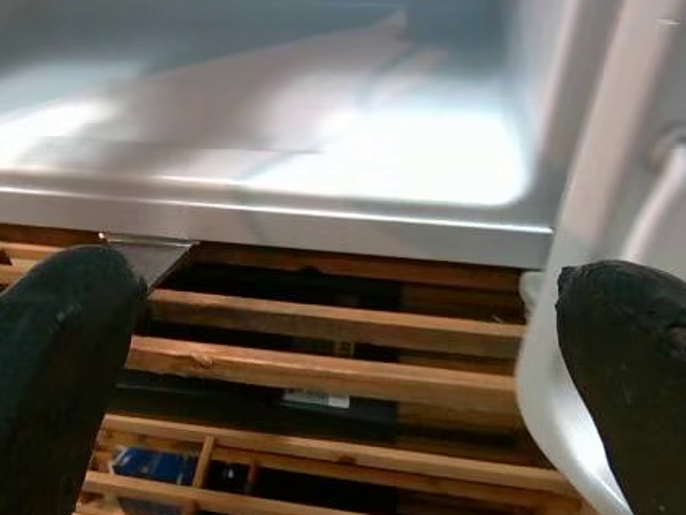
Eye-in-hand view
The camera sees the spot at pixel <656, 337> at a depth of 0.08 metres.
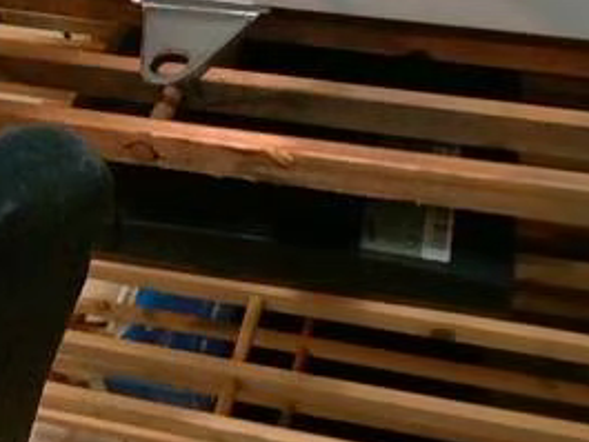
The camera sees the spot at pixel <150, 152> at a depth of 0.29 metres.
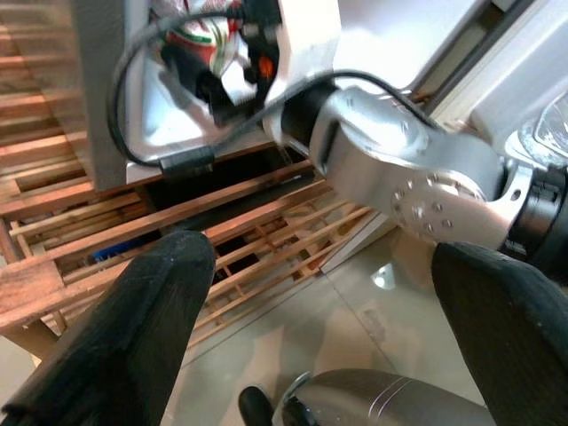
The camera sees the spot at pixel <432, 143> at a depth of 0.19 metres.
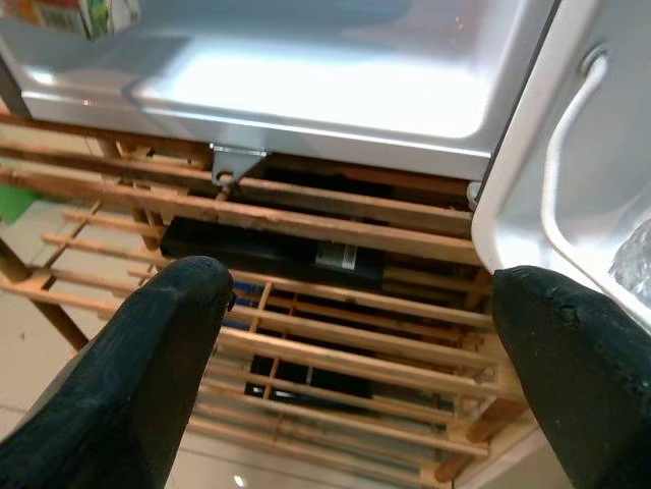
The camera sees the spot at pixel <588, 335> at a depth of 0.07 metres.
